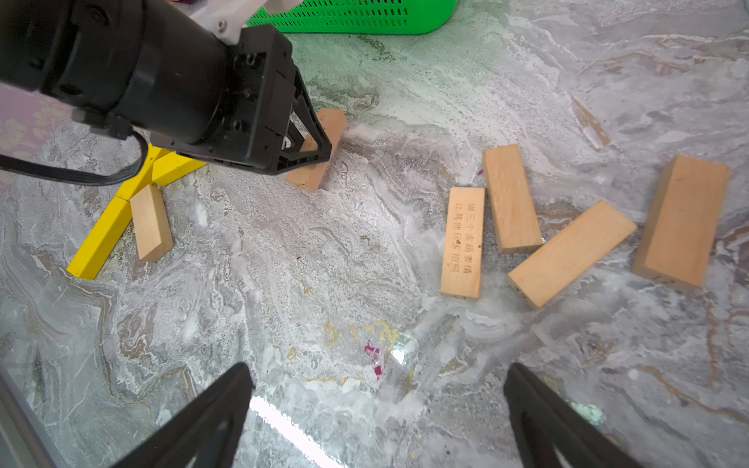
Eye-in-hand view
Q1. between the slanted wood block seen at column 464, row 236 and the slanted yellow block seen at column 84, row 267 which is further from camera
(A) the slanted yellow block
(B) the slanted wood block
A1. A

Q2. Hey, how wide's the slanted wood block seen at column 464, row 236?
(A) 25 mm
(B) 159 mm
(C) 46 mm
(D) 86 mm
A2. A

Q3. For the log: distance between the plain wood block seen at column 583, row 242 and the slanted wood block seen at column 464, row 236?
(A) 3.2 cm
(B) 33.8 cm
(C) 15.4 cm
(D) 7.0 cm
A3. D

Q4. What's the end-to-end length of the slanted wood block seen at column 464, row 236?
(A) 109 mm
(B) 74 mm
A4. B

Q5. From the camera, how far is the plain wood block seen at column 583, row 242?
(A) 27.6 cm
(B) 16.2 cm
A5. B

